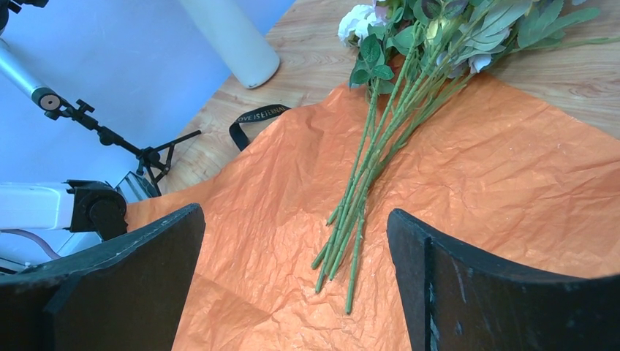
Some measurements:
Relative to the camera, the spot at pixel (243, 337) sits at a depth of 13.2 inches.
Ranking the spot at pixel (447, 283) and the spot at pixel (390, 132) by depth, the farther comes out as the spot at pixel (390, 132).
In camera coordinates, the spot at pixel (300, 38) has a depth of 27.2 inches.
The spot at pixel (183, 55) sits 29.6 inches from the camera.
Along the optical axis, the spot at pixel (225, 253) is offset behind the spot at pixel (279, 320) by 4.0 inches.
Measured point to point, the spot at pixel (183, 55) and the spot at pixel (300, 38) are 11.5 inches apart.
